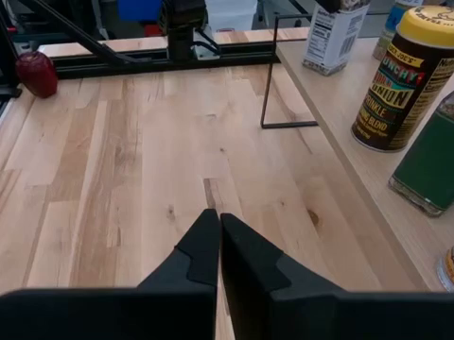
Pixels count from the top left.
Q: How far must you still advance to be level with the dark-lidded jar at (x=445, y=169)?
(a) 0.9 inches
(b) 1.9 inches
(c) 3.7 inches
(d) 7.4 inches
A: c
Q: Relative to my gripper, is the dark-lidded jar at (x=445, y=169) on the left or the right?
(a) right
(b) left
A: a
